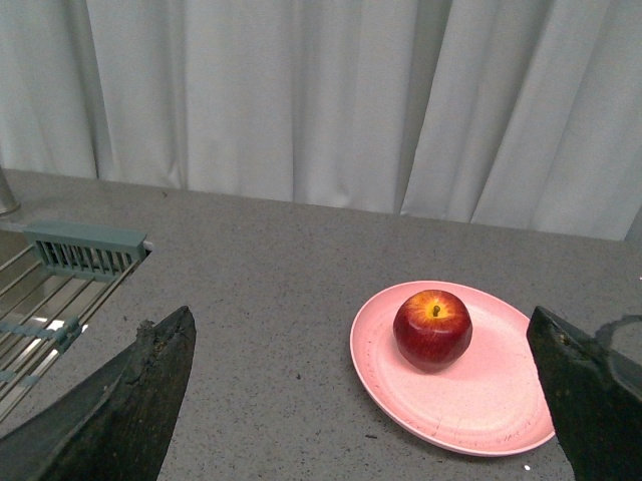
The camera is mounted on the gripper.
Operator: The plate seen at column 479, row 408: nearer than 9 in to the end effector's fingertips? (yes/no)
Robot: No
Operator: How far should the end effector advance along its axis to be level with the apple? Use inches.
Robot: 8.9 in
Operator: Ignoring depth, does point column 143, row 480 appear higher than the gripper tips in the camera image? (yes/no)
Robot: No
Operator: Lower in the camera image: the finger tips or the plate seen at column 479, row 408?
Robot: The plate seen at column 479, row 408
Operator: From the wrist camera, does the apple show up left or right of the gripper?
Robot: Right
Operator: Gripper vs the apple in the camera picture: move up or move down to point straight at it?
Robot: Down
